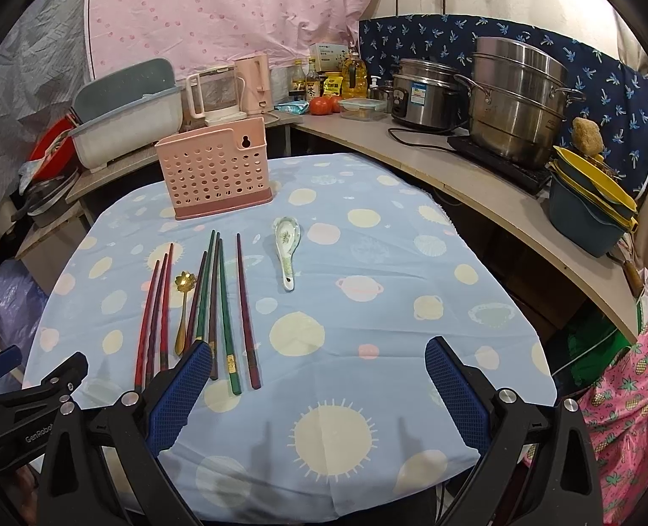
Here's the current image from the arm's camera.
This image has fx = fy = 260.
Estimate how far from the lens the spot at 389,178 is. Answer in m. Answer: 0.543 metres
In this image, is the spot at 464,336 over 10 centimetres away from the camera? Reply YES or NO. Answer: YES
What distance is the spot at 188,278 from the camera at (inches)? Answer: 11.7 inches
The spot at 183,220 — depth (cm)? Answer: 41.9 centimetres
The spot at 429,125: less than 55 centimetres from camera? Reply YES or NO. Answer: NO
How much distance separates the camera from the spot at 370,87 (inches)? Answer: 39.6 inches
